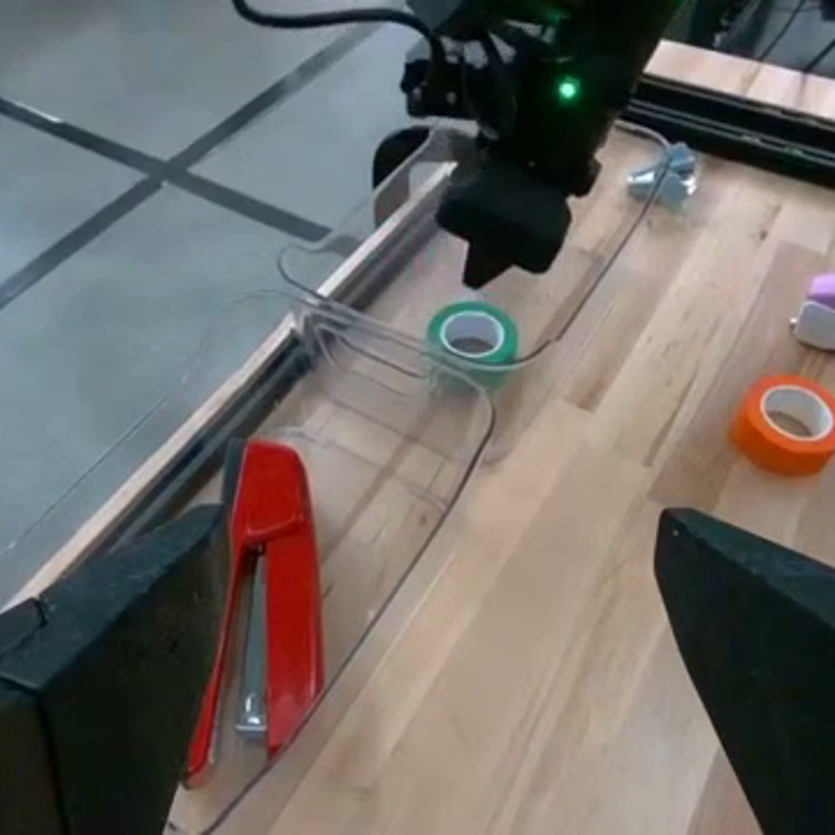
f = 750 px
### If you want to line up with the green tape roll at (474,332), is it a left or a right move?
Right.

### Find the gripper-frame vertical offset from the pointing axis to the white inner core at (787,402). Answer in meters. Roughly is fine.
0.09 meters down.

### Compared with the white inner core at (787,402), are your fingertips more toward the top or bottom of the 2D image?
Bottom.

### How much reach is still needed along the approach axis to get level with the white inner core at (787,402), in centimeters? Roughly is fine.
35 centimeters.

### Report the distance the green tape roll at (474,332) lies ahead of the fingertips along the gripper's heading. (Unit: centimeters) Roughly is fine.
43 centimeters.

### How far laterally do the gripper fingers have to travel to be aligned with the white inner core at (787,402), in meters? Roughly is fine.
0.25 meters to the right.

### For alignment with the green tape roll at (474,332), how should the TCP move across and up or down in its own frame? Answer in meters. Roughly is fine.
0.06 meters to the right and 0.07 meters down.

